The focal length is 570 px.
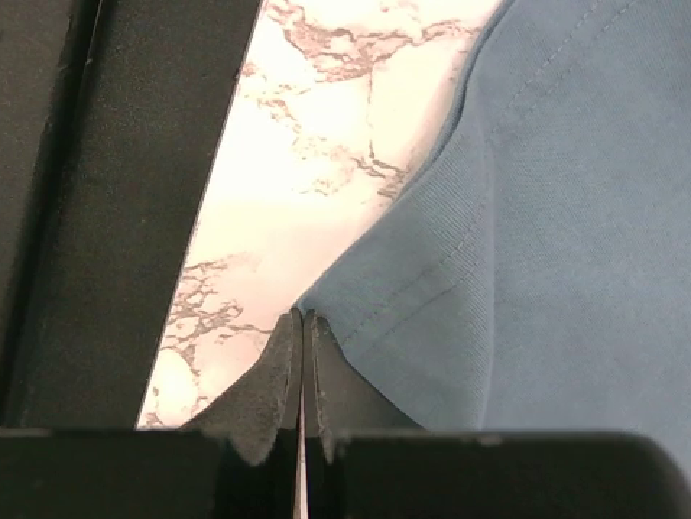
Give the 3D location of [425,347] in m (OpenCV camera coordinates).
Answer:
(0.022, 0.024, 0.157)

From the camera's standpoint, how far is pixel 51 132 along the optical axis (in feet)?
0.404

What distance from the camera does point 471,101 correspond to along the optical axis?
5.47 inches

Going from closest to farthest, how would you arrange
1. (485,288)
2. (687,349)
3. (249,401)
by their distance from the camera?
(249,401)
(485,288)
(687,349)

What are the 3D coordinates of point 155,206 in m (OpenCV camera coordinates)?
(-0.046, -0.013, 0.134)

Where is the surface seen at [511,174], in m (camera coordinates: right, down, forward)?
(0.043, -0.022, 0.149)

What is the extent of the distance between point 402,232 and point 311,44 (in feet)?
0.166

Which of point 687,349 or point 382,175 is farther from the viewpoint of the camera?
point 687,349

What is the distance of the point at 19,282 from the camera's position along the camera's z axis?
132 mm

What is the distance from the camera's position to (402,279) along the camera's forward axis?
5.91 inches

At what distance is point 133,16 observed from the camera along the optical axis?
4.74 inches

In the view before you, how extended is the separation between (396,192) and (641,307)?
8.4 cm

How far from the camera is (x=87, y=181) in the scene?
12.9 centimetres

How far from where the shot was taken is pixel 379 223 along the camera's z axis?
0.144 meters

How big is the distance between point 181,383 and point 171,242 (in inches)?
1.57

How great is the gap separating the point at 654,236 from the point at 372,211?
0.083m

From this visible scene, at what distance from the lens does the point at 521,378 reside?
16.8 centimetres

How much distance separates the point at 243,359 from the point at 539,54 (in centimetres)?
10.9

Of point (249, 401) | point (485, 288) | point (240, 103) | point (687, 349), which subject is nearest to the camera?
point (249, 401)

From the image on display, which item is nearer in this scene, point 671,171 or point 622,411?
point 671,171

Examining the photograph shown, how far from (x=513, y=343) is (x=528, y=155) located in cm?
5.3

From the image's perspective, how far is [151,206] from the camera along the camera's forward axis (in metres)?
0.134

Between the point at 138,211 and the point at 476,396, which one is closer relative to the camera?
the point at 138,211
